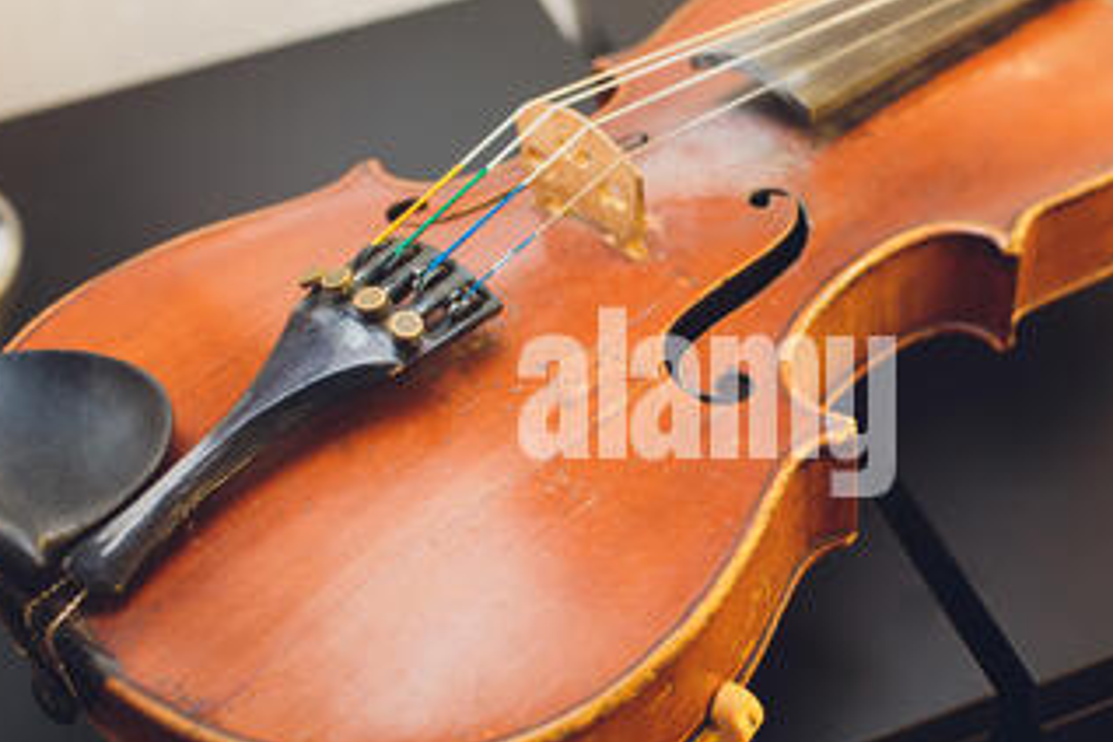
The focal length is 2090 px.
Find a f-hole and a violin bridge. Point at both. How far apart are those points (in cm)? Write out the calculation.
F-hole: pixel (736, 299), depth ≈ 54.0 cm
Violin bridge: pixel (582, 173), depth ≈ 54.3 cm
Offset in the image plane ≈ 5.2 cm
Depth offset = 54.3 - 54.0 = 0.3 cm
Total distance = sqrt(offset in the image plane^2 + depth offset^2) = sqrt(5.2^2 + 0.3^2) = 5.2 cm
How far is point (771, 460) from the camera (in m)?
0.493
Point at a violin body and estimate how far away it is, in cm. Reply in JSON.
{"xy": [572, 579], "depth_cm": 46.9}
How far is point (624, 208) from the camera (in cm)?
53.7
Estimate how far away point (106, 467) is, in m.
0.478
